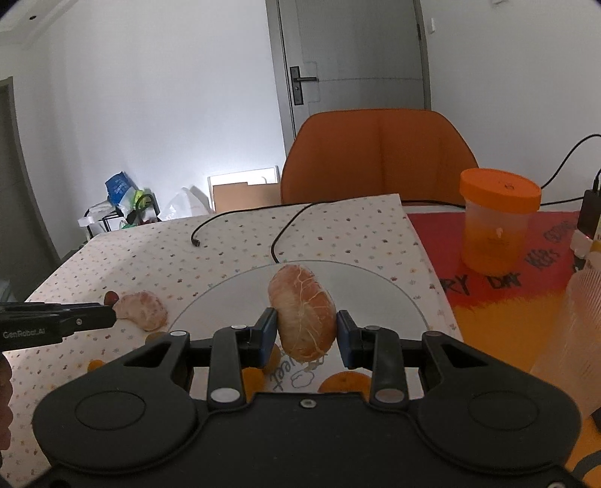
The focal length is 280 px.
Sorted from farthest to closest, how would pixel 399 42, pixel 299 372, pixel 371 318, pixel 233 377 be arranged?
pixel 399 42 > pixel 371 318 > pixel 299 372 > pixel 233 377

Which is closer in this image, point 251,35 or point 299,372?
point 299,372

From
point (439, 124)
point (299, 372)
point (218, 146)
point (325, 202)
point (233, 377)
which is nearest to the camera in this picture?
point (233, 377)

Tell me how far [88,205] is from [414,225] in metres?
2.54

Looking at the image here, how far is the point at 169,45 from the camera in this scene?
127.2 centimetres

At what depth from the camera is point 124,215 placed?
5.340 feet

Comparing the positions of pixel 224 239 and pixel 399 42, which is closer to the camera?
pixel 224 239

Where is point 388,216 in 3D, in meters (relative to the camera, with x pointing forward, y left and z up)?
(0.428, -0.125, 0.049)

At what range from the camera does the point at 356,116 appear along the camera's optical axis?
639 millimetres

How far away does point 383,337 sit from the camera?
89 millimetres

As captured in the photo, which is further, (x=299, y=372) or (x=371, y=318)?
(x=371, y=318)

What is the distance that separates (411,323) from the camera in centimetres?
19.7

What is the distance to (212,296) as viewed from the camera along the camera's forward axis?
0.25m

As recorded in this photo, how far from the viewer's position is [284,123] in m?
1.51

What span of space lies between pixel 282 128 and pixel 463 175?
142.8 cm

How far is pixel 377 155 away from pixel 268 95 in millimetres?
1115

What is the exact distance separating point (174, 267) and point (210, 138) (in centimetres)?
147.3

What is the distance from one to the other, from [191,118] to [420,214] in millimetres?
1618

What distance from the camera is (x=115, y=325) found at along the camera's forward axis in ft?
0.89

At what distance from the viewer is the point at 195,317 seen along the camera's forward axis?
0.23 metres

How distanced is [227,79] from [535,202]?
1.68 metres

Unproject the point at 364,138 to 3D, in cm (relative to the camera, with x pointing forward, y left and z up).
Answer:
(63.7, -13.6, 26.6)

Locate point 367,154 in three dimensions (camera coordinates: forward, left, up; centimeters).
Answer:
(64.3, -14.1, 22.5)
